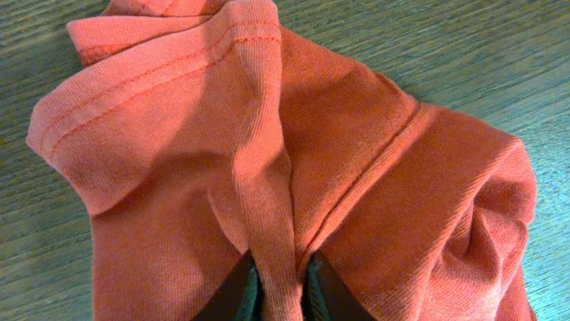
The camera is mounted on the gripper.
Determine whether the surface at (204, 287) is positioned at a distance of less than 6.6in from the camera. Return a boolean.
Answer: True
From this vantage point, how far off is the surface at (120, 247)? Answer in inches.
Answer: 4.1in or so.
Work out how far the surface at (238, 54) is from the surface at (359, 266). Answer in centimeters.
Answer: Around 8.1cm.
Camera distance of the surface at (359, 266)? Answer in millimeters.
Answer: Maybe 90mm.
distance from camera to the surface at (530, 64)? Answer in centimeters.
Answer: It's about 13.2cm away.
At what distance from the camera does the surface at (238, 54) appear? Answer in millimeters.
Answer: About 101mm from the camera.
